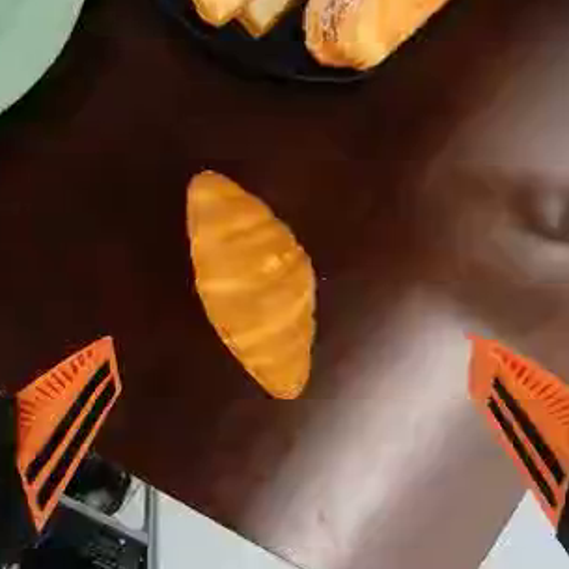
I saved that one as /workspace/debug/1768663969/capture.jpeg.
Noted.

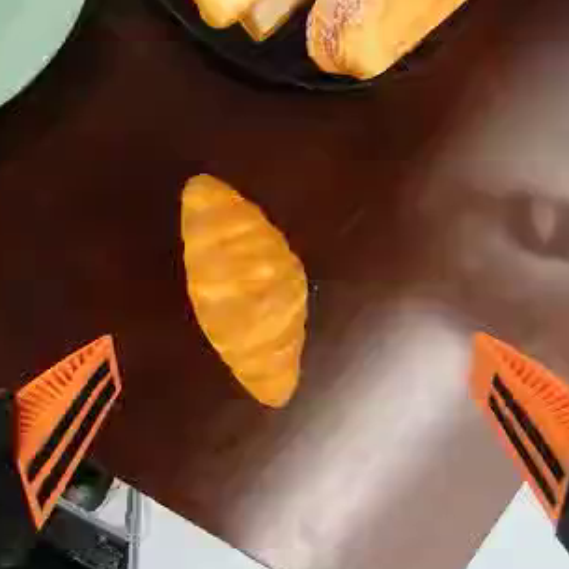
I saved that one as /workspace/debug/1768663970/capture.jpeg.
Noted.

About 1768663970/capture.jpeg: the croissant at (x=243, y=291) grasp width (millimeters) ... 66
